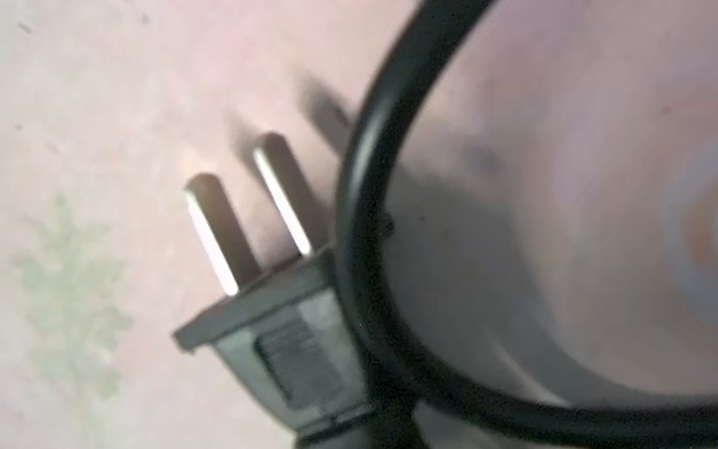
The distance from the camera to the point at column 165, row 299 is 111 mm.
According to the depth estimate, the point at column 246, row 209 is 99 mm from the camera.
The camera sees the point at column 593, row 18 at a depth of 72 mm.
